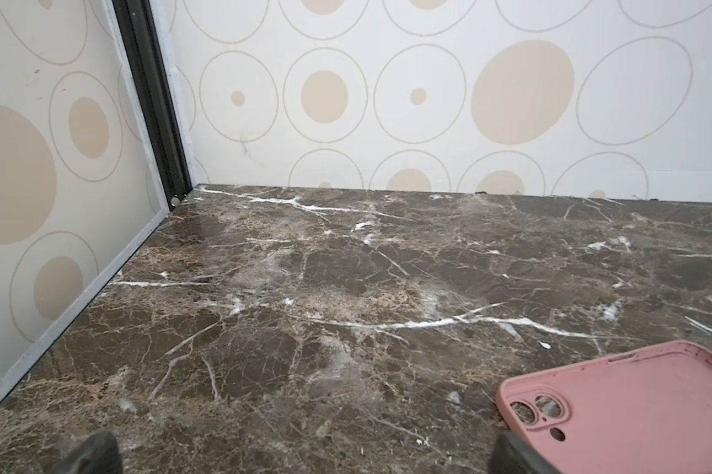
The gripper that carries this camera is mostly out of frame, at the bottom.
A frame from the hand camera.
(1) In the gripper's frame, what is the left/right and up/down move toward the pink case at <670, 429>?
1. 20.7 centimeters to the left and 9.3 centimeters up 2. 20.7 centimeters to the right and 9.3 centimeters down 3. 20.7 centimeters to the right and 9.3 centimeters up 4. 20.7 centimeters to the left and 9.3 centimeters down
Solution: 2
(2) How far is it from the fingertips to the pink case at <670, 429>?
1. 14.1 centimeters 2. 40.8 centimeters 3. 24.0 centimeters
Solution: 3
